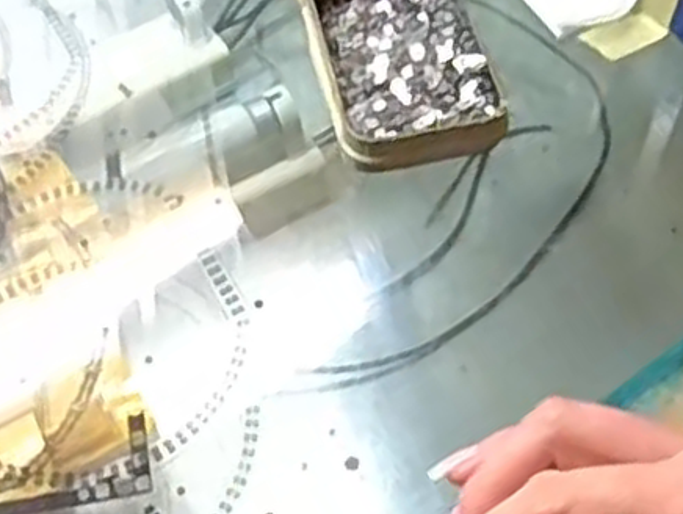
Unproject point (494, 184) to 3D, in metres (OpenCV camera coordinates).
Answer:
(0.086, -0.041, 0.576)

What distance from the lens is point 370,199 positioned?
546 mm

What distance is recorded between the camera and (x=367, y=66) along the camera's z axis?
38.0 cm

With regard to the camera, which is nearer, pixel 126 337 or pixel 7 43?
pixel 126 337

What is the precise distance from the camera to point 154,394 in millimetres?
308

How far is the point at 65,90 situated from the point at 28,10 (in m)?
0.049

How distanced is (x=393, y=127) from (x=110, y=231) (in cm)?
10.6

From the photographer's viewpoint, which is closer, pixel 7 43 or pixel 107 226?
pixel 107 226

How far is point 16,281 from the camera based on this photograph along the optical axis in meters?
0.324

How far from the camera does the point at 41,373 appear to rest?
309 millimetres

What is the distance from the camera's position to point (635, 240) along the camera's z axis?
0.584 meters

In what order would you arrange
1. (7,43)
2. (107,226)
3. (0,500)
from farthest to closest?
(7,43), (107,226), (0,500)

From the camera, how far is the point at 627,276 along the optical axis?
1.894 ft

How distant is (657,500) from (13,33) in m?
0.283

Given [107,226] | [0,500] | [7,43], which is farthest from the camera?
[7,43]

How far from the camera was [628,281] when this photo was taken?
1.896 ft

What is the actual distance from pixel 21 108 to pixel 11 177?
0.108 ft

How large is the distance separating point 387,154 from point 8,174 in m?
0.128

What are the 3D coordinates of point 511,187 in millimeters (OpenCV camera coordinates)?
(97, -40, 579)

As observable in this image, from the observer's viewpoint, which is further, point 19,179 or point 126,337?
point 19,179

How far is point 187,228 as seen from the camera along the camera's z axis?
33.1 cm

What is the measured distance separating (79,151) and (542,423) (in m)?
0.182

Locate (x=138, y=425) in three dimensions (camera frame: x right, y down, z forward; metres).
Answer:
(-0.058, 0.048, 0.305)
